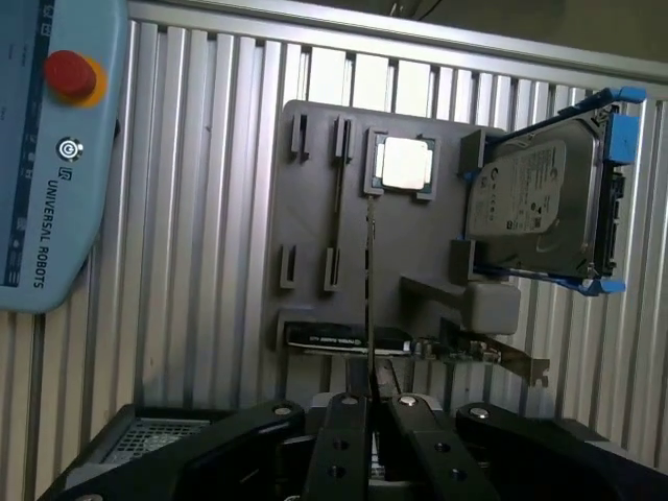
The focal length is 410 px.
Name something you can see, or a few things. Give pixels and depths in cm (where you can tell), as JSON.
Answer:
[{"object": "ram", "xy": [371, 303]}, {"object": "grey holder tray", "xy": [314, 303], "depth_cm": 35.9}]

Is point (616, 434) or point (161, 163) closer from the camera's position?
point (161, 163)

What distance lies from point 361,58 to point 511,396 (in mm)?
350

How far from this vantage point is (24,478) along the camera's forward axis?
1.095 feet

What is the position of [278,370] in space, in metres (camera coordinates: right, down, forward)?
(-0.049, 0.102, 0.366)

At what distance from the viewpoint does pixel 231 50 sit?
35.1 cm

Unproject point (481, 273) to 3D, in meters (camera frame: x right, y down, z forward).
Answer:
(0.125, 0.016, 0.344)

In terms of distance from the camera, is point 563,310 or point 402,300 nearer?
point 402,300

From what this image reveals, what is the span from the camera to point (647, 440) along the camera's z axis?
42.2 cm

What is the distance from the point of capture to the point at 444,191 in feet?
1.227

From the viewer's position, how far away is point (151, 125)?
1.127 feet

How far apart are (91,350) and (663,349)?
55.3 cm

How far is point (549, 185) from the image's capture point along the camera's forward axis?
268 mm

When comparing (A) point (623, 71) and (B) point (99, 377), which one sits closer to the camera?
(B) point (99, 377)

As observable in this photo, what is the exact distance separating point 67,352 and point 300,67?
1.025 feet

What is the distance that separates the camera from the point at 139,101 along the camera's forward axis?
340 mm

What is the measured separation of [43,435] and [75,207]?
195 millimetres

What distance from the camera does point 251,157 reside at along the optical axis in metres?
0.356
